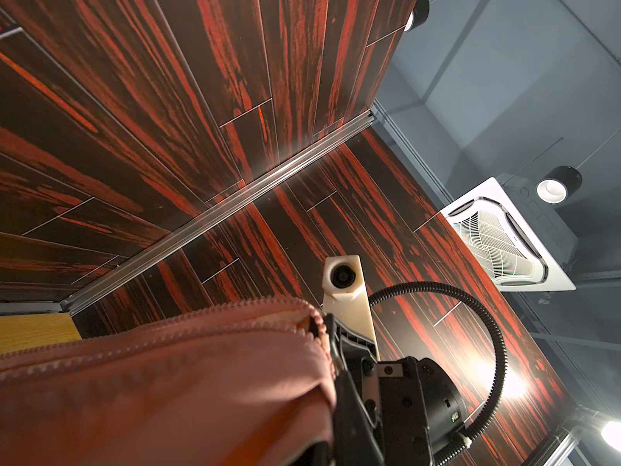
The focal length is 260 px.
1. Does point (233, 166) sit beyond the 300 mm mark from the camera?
Yes
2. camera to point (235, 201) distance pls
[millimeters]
740
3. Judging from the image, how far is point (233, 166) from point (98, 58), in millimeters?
333
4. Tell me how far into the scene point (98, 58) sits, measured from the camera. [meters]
0.293
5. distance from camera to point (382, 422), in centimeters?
15.2
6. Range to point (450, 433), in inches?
9.2
